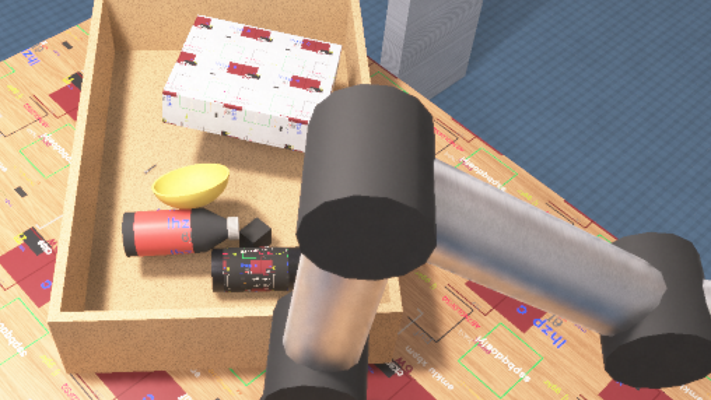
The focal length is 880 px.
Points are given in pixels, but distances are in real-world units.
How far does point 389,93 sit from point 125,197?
66.4 centimetres

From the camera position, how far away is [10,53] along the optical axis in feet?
8.02

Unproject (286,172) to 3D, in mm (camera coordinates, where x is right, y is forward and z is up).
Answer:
(-102, 1282, 40)

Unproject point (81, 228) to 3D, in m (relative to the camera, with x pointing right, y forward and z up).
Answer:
(-0.350, 1.107, -0.037)

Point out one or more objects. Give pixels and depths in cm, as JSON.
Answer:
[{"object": "block", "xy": [255, 235], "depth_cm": 116.0}, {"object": "bowl", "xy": [192, 183], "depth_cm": 116.3}, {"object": "box", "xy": [249, 83], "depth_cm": 119.0}]

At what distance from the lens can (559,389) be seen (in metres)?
1.09

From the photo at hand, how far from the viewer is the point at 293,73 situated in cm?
122.0

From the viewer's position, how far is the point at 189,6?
1367mm

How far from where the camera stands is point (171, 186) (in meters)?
1.15

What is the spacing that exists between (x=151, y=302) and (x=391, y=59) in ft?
4.12

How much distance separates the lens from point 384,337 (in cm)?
104.7

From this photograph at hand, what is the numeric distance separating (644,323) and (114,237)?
712mm

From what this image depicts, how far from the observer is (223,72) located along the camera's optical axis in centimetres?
119.7

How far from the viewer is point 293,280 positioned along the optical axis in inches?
43.83
